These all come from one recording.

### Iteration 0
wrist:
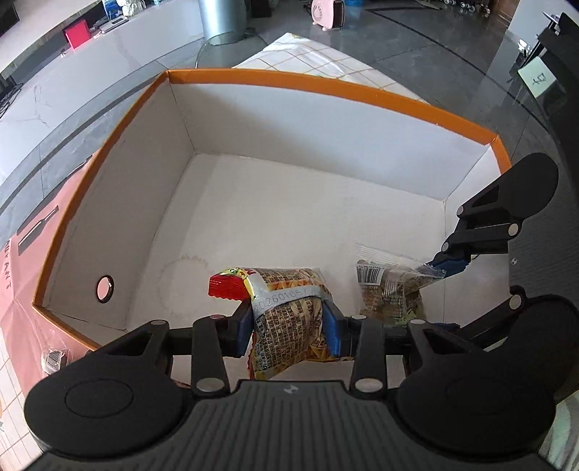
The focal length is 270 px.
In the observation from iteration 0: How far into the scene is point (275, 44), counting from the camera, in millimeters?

404 mm.


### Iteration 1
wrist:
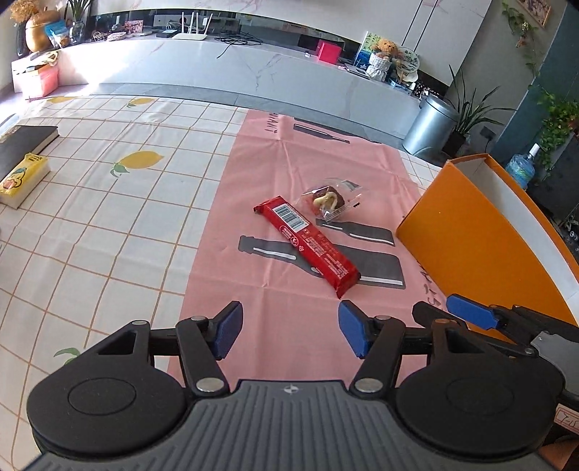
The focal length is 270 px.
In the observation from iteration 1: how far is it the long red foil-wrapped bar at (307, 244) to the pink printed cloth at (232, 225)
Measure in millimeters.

75 mm.

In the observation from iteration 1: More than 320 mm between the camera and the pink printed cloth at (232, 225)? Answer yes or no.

No.

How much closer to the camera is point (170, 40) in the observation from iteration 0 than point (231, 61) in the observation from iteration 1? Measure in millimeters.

212 mm.

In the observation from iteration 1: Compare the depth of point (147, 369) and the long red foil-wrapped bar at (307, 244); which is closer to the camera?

Point (147, 369).

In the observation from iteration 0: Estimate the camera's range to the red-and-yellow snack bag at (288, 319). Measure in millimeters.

133 mm.

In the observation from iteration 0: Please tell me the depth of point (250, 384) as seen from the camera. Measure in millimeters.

61 mm.

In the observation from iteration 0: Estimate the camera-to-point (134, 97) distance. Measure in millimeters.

962 mm.

